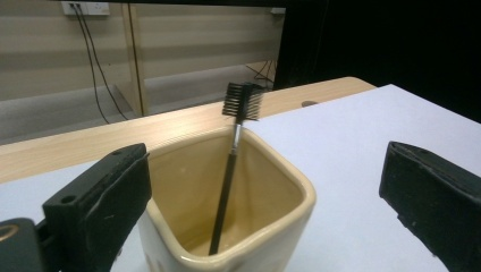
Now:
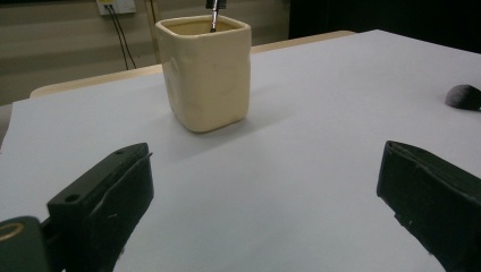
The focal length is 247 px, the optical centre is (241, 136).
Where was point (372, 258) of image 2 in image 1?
out of view
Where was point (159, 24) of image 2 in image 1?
hidden
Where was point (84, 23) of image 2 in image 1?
[42, 21]
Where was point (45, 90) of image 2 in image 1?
out of view
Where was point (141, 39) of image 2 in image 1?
[113, 45]
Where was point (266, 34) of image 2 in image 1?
[252, 50]
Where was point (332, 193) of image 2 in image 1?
out of view
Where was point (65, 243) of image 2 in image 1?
on the gripper
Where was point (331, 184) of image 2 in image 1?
out of view
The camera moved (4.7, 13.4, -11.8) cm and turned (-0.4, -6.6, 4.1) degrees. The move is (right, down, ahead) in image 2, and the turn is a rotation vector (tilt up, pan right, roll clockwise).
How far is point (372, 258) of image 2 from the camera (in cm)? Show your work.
Match in image 1: out of view, so can't triangulate
Depth by eye: about 17.1 cm
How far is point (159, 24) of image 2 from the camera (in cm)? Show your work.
Match in image 1: hidden, so can't triangulate
Depth by eye: about 25.4 cm
